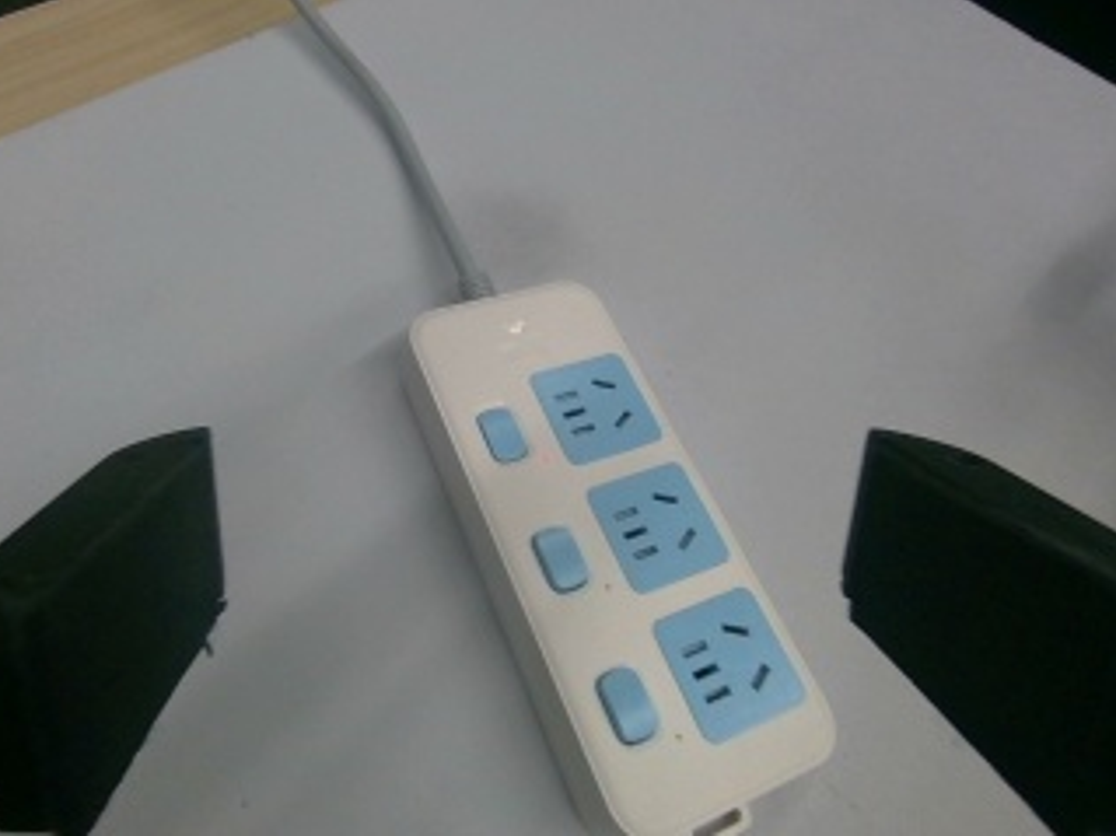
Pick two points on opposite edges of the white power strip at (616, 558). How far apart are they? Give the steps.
Physical size ≈ 7.2 cm
Endpoints: (498, 607), (718, 517)
Apparent size = √((718 - 498)² + (607 - 517)²) = 238 px
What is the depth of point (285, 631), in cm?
22.2
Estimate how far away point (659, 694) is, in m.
0.201
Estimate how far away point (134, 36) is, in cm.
35.7
